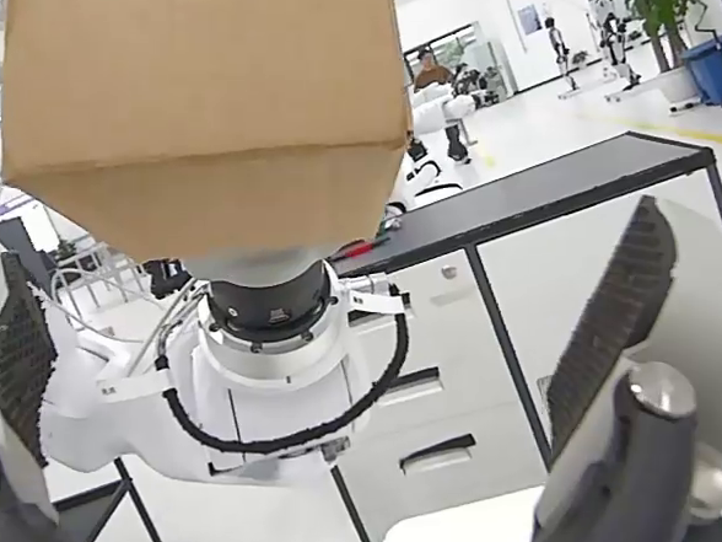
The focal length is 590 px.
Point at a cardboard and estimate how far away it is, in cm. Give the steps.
Location: (203, 68)
Edge pixels: (5, 57), (397, 35)
Apparent span = √((397 − 5)² + (57 − 35)²) = 393 px
Actual span ≈ 7.6 cm
Distance from the camera = focal length × actual span / apparent span = 590 × 7.6 / 393 = 11.4 cm
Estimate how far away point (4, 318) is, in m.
0.098
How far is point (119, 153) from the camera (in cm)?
11.0
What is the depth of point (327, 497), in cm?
206.9
